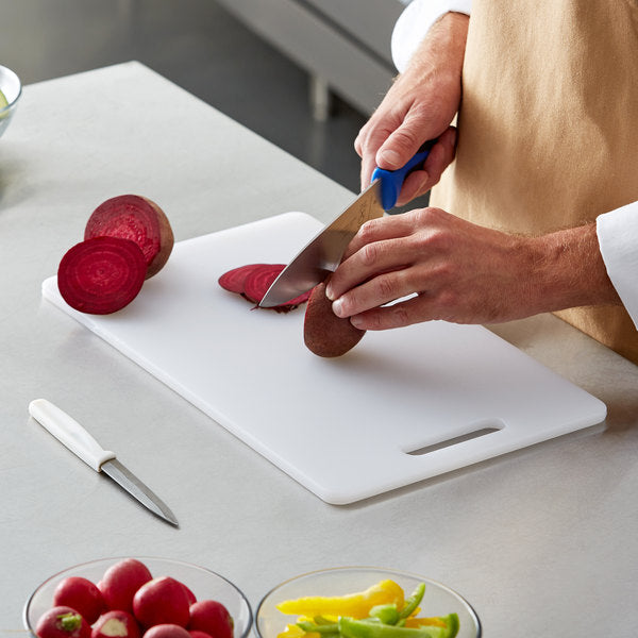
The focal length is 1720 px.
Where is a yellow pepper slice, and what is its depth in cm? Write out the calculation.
Position in the image: (347, 602)
Edges: (280, 610), (403, 594)
Apparent size = sqrt((403 - 280)^2 + (610 - 594)^2) = 124 px
Real size ≈ 10.0 cm
Distance = focal length * real size / apparent size = 1720 * 10.0 / 124 = 138.7 cm
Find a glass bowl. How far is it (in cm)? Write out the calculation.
Position in the image: (156, 567)
Edges: (39, 586), (241, 592)
Apparent size = sqrt((241 - 39)^2 + (592 - 586)^2) = 202 px
Real size ≈ 16.3 cm
Distance = focal length * real size / apparent size = 1720 * 16.3 / 202 = 138.8 cm
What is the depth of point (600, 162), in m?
1.90
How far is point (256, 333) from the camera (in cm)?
189.3
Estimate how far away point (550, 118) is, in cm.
195.4
